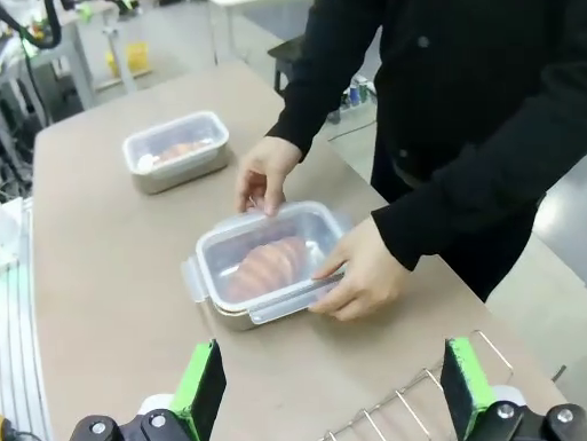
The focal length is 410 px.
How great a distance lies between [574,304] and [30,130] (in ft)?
9.753

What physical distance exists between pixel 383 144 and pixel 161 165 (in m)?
0.409

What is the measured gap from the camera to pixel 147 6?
4.420 metres

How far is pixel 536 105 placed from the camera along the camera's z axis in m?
0.377

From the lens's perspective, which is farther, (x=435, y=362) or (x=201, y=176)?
(x=201, y=176)

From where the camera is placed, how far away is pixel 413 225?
435 mm

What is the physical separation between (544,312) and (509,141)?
132.4 centimetres

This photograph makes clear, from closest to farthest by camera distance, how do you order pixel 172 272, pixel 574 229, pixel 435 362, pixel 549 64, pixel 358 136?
pixel 549 64, pixel 435 362, pixel 172 272, pixel 574 229, pixel 358 136

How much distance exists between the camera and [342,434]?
0.421 meters

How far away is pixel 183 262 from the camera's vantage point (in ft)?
2.011

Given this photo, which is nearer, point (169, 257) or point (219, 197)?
point (169, 257)

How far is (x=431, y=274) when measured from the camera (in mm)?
567

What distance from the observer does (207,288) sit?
21.55 inches

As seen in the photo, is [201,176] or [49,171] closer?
[201,176]

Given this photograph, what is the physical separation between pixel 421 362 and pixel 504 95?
0.350 metres

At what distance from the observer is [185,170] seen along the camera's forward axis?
0.721 m

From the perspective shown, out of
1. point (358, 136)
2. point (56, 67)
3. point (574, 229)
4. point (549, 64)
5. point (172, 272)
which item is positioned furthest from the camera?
point (56, 67)

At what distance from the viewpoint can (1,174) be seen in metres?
2.058

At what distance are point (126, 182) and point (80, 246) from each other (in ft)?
0.541

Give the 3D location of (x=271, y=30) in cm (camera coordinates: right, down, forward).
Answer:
(-20.3, -171.4, 348.9)

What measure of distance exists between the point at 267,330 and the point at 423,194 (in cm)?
26.0

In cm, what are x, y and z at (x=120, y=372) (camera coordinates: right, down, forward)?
(-22.7, 19.9, 48.9)

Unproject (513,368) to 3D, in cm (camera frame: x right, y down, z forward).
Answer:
(27.6, 18.6, 45.1)
